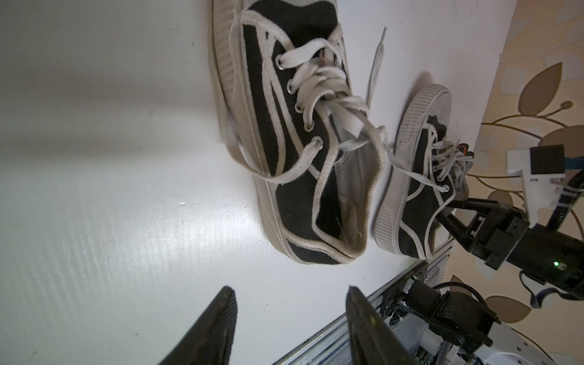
Q: From the camera's perspective on the wrist, up or down to point at the shoe at (301, 130)?
A: Up.
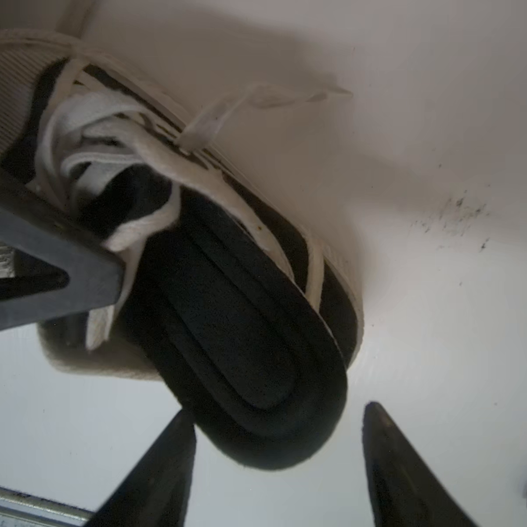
Q: From the camera's perspective on the wrist, up or down to point at the shoe at (244, 297)?
A: Up.
